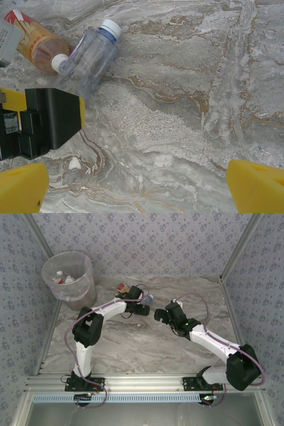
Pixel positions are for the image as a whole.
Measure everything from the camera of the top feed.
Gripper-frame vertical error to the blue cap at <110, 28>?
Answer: Up 5.4 cm.
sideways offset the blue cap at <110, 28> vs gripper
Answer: Left 3.7 cm.
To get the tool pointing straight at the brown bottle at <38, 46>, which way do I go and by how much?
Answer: Left 15.4 cm; up 2.9 cm.
